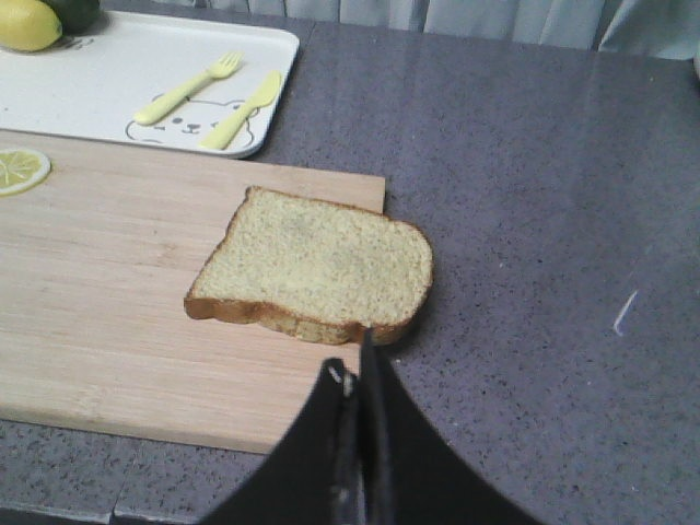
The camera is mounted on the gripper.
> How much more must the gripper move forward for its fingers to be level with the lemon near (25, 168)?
~311 mm
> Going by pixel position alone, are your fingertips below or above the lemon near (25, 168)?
below
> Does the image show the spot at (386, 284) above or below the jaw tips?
above
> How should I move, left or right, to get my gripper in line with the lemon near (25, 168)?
left
